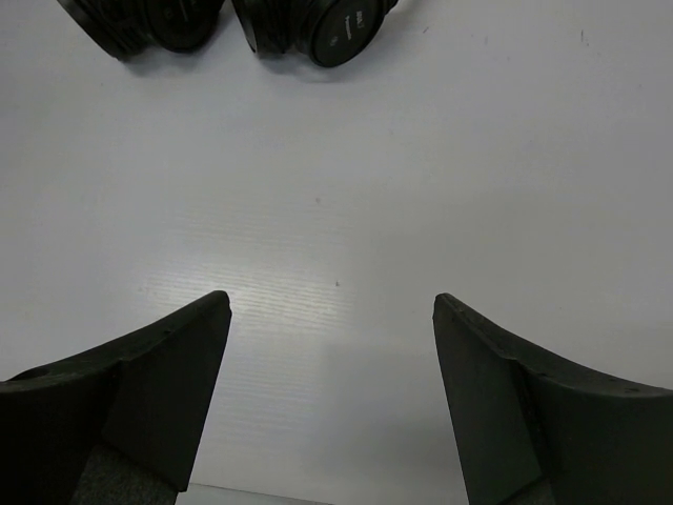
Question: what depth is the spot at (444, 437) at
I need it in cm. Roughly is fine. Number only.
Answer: 25

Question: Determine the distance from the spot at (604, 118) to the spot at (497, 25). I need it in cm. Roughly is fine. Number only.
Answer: 11

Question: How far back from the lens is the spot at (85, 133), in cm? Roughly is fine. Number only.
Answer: 33

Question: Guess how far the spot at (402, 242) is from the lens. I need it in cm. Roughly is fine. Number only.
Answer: 28

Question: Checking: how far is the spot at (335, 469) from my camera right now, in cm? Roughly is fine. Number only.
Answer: 25

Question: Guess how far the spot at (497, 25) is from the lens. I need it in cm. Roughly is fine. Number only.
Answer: 31

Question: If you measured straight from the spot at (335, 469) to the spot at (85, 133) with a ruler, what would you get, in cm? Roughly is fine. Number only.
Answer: 32

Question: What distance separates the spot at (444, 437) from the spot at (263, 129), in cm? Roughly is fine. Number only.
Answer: 25

